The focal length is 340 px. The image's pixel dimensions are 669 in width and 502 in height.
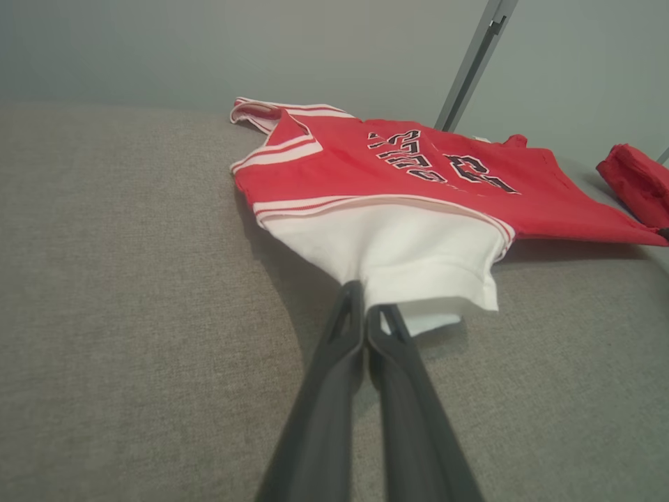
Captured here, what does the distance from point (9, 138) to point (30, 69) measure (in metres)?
0.383

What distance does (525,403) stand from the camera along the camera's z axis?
0.565ft

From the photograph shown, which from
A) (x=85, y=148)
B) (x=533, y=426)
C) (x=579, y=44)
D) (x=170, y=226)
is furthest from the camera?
(x=579, y=44)

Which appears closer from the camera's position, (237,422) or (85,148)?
(237,422)

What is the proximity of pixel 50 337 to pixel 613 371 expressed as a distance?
30.7 cm

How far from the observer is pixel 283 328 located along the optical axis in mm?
170

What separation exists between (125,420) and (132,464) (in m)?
0.016

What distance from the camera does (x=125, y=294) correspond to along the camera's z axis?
16.6 cm

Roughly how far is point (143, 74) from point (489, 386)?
24.85 inches

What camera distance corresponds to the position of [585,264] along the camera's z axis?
0.917ft

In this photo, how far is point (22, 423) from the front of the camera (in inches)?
4.79

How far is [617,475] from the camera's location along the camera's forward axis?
158mm

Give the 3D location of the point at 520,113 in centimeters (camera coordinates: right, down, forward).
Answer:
(45.8, -34.3, 81.9)

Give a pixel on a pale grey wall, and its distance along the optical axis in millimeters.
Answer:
[201, 49], 551 millimeters

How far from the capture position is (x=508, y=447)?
15.4 cm

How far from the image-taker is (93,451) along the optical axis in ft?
0.396

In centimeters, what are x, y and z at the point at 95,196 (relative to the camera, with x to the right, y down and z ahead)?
(-13.8, -3.2, 21.0)

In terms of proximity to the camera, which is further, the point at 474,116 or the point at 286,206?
the point at 474,116
